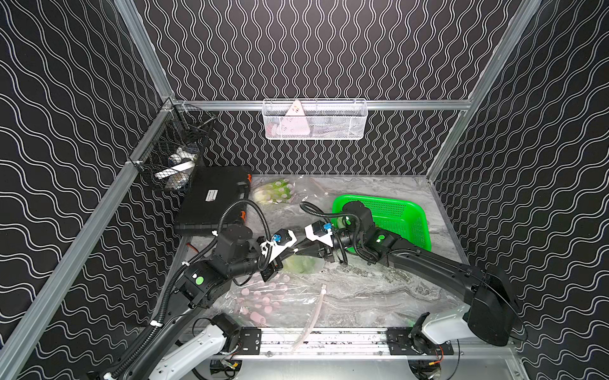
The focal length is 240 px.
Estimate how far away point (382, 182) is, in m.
1.20
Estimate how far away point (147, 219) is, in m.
0.82
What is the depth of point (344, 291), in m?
0.87
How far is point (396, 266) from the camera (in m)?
0.55
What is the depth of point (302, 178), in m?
1.18
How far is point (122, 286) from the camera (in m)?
0.70
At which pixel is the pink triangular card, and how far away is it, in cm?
(295, 122), 88.2 cm
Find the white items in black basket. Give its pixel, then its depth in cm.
(181, 164), 76.5 cm
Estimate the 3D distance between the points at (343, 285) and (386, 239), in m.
0.37
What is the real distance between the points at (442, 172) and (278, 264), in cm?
101.3
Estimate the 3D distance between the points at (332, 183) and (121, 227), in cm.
86.2
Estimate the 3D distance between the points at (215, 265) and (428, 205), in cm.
98.9
